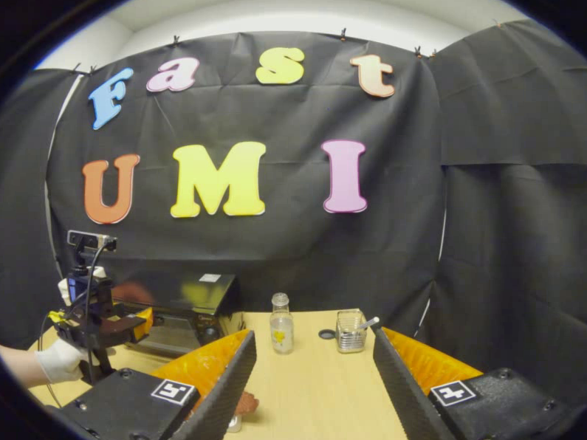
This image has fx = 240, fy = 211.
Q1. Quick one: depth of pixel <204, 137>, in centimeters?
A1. Around 79.5 centimeters.

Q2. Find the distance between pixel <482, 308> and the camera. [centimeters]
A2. Depth: 55.7 centimeters.

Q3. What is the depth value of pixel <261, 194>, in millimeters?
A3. It's roughly 829 millimeters from the lens.

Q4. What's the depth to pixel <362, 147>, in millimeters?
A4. 808 millimeters, roughly.

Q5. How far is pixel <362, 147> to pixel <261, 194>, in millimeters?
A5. About 412 millimeters apart.

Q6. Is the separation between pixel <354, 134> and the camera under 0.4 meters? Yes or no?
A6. No

